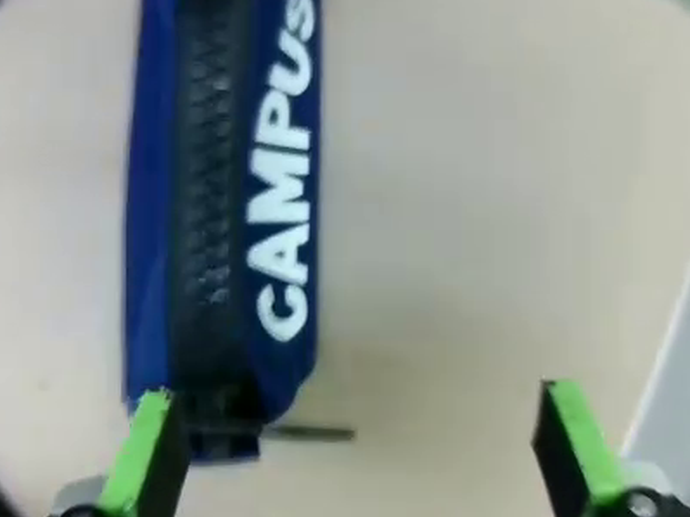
Question: Work out how far pixel (x=42, y=189) is from the camera's viewpoint.
A: 11.0 inches B: 7.6 inches
Answer: A: 11.0 inches

Question: Work out how far the navy pouch near (x=223, y=163) is from the camera's viewpoint.
A: 8.1 inches B: 18.5 inches C: 27.9 inches D: 12.3 inches
Answer: A: 8.1 inches

Question: Work out how far pixel (x=300, y=452) is from the camera's viewpoint.
A: 7.1 inches B: 11.6 inches
Answer: B: 11.6 inches

